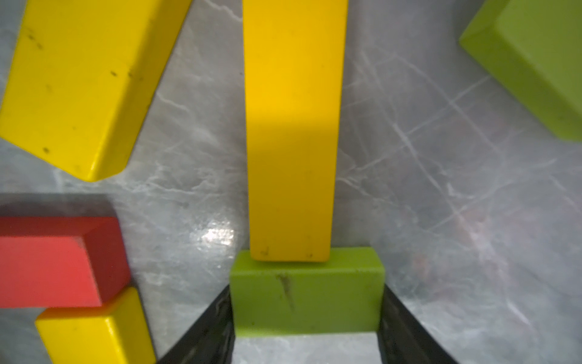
what is distance of the short green block at column 306, row 311 to the camera
(Unit: cm)
7.9
what is distance of the desk at column 441, row 220 to the camera
(Unit: cm)
8.9
what is distance of the spot at pixel column 213, row 315 to the camera
(Unit: cm)
7.7
what is distance of the loose yellow bar at column 291, row 126 to the camera
(Unit: cm)
6.2
what is distance of the spot at pixel column 318, row 190 to the camera
(Unit: cm)
6.7
what is distance of the spot at pixel column 390, row 270 to the camera
(Unit: cm)
9.4
